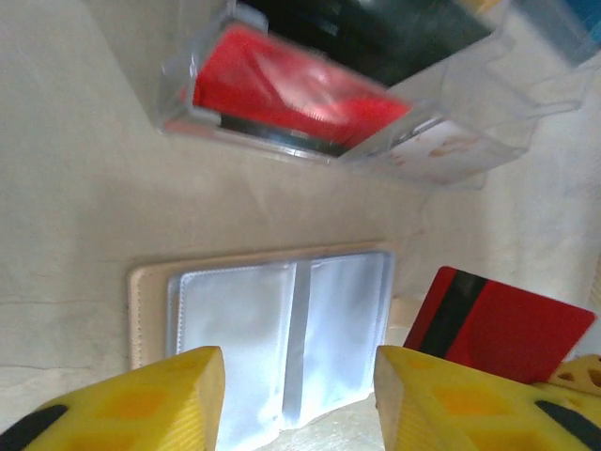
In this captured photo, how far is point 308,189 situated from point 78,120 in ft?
0.346

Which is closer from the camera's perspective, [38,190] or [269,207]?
[38,190]

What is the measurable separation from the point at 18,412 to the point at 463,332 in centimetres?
17.7

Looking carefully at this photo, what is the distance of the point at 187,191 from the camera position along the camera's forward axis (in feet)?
0.496

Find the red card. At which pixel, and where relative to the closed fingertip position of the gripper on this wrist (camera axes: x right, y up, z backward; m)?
(498,328), offset (0.085, -0.008, -0.061)

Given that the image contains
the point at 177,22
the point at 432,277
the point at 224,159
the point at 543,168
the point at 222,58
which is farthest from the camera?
the point at 543,168

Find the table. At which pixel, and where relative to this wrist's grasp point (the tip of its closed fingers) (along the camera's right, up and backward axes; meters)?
(76, 187), offset (-0.077, 0.049, -0.034)

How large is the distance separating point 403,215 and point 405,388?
0.183m

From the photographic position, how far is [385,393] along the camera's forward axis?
0.084m

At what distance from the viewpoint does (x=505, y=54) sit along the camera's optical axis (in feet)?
0.934

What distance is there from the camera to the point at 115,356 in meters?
0.145

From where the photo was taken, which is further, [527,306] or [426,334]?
[426,334]

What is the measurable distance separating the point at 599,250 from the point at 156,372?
0.685 m

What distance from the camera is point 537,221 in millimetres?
383

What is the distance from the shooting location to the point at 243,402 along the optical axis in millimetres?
178

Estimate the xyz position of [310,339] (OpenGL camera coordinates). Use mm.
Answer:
(8, -60, -197)

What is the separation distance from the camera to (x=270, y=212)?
17.8cm

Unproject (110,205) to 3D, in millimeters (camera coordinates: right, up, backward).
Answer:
(-68, 8, -135)

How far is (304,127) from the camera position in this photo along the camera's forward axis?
150mm
